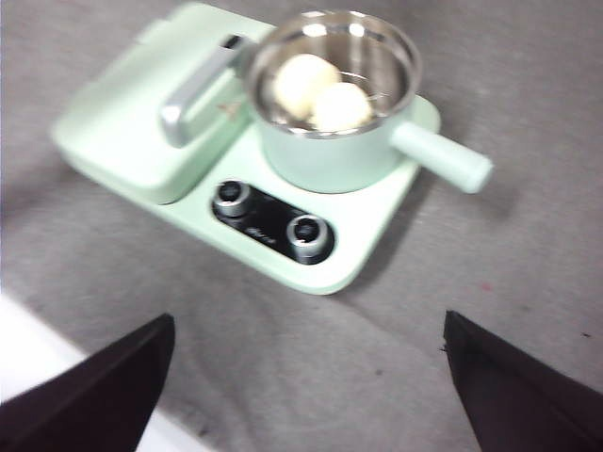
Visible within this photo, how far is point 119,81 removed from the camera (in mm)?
466

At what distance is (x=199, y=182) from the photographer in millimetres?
431

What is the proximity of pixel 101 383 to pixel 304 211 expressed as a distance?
32.1 cm

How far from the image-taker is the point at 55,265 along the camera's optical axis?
0.457 m

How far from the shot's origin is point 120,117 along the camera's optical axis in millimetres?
439

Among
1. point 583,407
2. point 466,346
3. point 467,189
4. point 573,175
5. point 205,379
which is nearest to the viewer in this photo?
point 583,407

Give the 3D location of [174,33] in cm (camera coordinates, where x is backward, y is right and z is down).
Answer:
(-50.3, -15.8, -22.6)

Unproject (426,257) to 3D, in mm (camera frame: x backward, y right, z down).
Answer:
(-429, 118, 33)

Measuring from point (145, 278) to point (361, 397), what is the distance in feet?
0.804

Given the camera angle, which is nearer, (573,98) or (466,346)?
(466,346)

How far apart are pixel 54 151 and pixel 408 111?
0.447 meters

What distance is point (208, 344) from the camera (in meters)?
0.400

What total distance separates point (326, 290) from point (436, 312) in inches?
4.36

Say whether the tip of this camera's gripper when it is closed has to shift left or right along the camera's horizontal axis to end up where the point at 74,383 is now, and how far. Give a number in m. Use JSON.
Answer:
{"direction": "left", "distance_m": 0.047}

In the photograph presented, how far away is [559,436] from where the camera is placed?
0.243 ft

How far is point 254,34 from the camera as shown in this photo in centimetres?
48.7

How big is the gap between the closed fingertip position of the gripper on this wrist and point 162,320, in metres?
0.042

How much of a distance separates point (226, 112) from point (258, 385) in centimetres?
26.8

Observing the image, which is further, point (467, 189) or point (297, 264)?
point (297, 264)

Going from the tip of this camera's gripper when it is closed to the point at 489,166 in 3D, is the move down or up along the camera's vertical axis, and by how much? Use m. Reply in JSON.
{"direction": "up", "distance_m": 0.076}

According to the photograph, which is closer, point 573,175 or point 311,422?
point 311,422

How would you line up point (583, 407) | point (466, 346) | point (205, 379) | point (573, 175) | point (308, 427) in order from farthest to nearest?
1. point (573, 175)
2. point (205, 379)
3. point (308, 427)
4. point (466, 346)
5. point (583, 407)

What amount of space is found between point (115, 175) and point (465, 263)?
0.355 meters

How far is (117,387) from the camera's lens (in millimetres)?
92

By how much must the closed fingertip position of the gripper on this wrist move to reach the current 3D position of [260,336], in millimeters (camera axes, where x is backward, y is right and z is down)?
(-277, -47, 76)

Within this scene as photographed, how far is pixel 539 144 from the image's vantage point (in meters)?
0.489

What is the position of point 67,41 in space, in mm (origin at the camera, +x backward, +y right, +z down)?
(-661, -375, -284)
